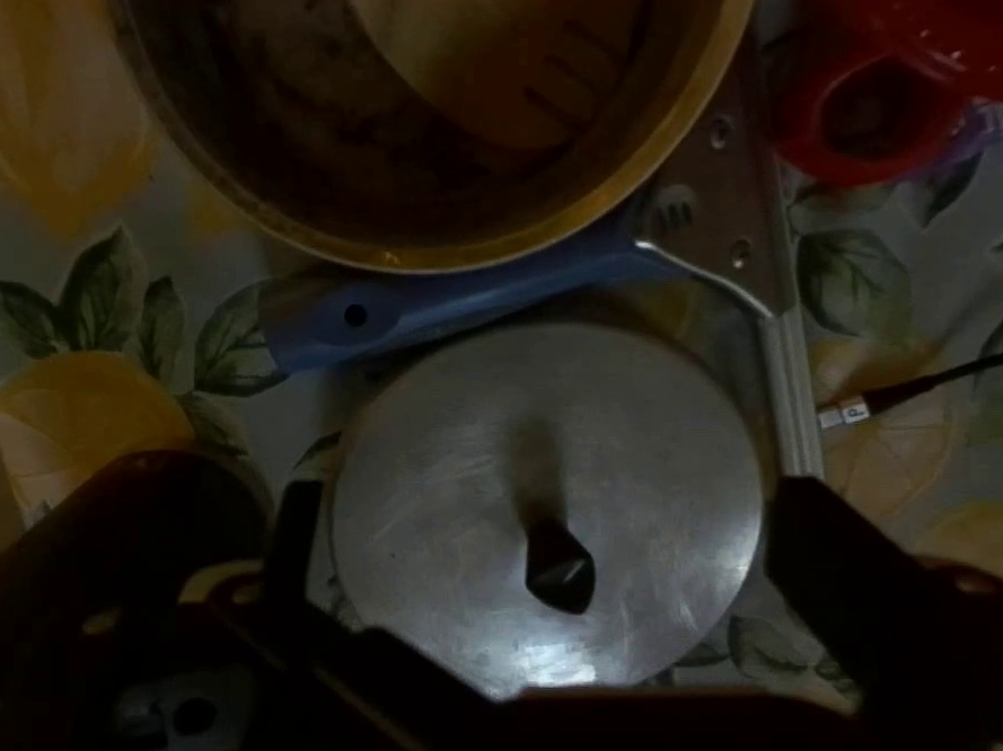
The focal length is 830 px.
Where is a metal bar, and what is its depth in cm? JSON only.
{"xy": [794, 387], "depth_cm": 28.5}
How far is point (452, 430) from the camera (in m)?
0.27
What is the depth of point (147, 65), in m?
0.21
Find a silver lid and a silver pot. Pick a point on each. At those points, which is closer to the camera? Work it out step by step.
Silver lid: at (450, 478), depth ≈ 27.9 cm
Silver pot: at (393, 258), depth ≈ 22.7 cm
Compare the depths: 22.7 < 27.9
Answer: silver pot
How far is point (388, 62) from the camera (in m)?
0.23
